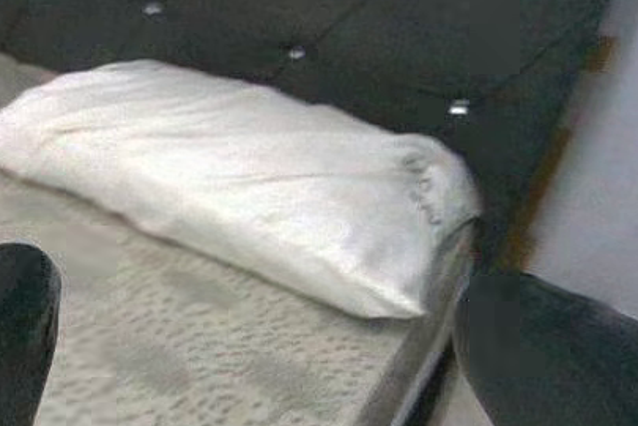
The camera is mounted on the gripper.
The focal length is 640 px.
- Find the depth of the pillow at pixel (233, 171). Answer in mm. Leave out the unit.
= 786
